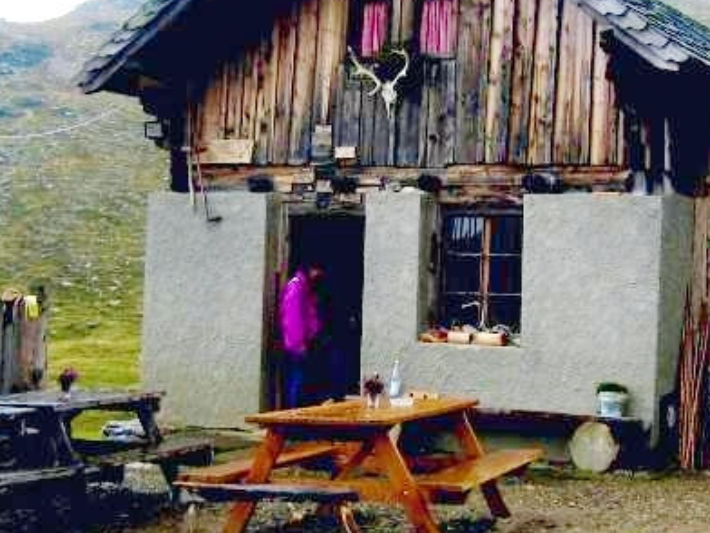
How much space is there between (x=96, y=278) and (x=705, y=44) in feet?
80.2

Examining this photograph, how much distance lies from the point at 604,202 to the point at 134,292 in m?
24.9

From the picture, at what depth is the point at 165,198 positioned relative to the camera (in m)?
14.9

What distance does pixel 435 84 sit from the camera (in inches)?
549

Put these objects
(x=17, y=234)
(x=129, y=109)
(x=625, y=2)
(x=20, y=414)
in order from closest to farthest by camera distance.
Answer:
(x=20, y=414)
(x=625, y=2)
(x=17, y=234)
(x=129, y=109)

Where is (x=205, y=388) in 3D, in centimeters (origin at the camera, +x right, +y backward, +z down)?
(-167, -1462, 137)

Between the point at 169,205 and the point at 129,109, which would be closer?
the point at 169,205

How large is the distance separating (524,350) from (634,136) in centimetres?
239

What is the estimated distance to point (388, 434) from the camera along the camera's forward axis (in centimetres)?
877

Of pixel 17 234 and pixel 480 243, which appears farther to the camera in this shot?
pixel 17 234

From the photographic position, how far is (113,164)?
49383mm

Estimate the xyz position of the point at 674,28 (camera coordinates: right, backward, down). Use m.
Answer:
(3.61, -14.71, -2.69)

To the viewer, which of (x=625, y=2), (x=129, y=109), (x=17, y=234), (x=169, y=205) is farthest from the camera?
(x=129, y=109)

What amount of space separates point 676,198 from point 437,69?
9.43ft

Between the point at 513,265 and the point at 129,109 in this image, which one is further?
the point at 129,109

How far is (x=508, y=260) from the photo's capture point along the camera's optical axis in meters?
13.8

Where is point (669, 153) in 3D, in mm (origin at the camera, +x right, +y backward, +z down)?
(3126, -12970, -1127)

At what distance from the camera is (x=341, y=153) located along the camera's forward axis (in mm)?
14217

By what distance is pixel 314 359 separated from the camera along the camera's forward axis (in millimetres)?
15981

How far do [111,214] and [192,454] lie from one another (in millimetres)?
33471

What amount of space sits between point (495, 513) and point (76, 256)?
30.5 m

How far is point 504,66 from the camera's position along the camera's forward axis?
1358 centimetres

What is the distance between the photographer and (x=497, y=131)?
13.6 meters
